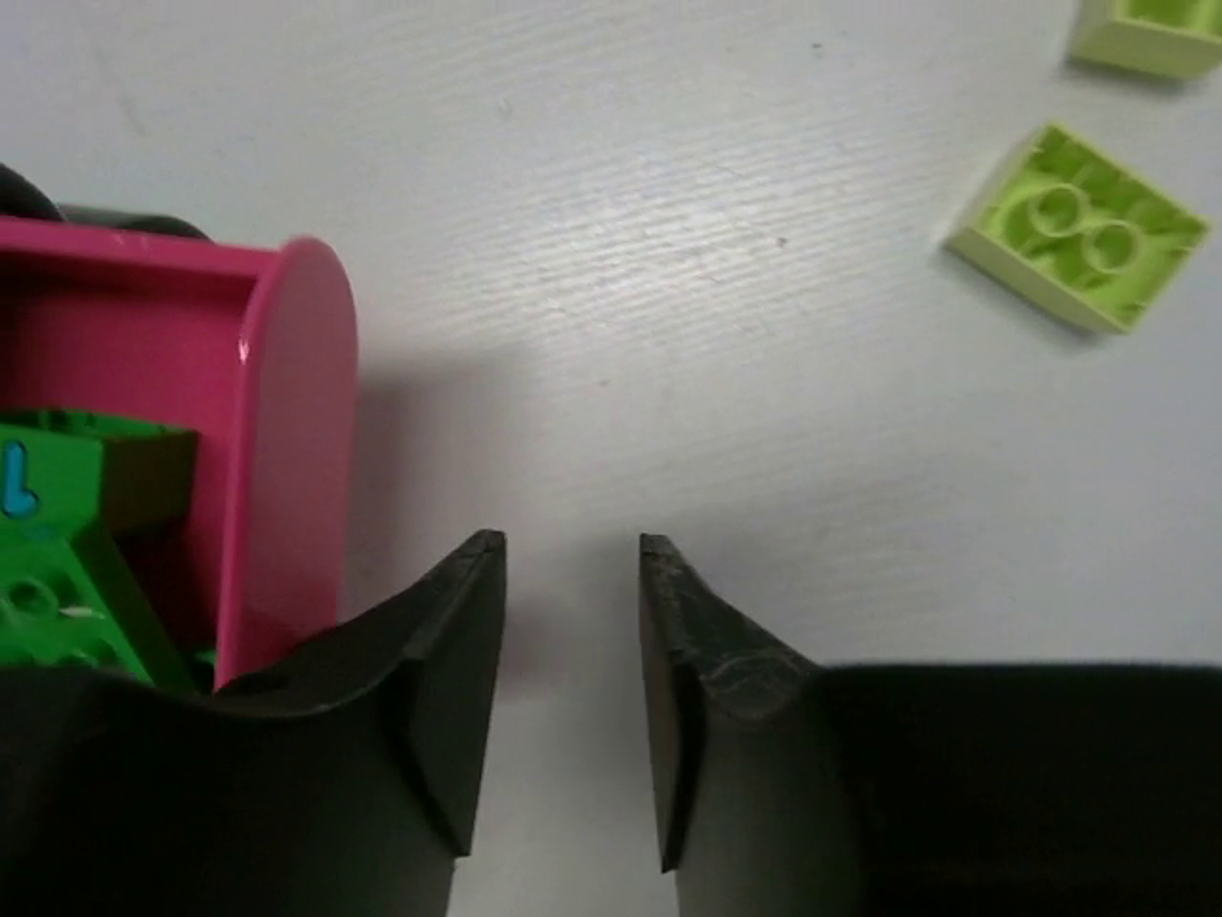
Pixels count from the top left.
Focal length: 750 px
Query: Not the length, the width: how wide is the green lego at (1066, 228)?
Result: Approximately 0.049 metres.
